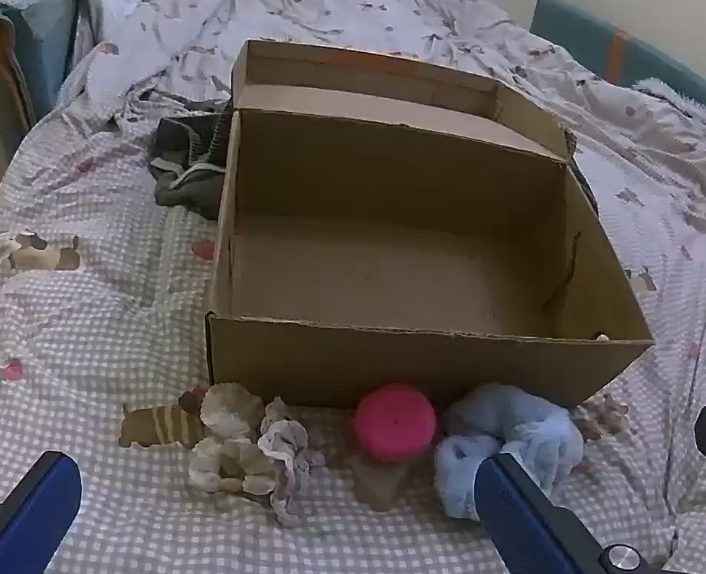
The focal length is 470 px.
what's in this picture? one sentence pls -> A wrist camera view of an empty cardboard box on a bed, with a few small soft-looking items lined up in front of it and the gripper's fingers at the bottom edge.
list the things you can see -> An open cardboard box, a round pink object, a light blue fuzzy item, some cream scrunched fabric pieces, dark grey fabric, a patterned bedspread and two blue gripper fingers.
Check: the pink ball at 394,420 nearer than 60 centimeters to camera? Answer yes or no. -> Yes.
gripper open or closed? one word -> Open
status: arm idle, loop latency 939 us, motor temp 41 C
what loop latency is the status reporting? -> 939 us
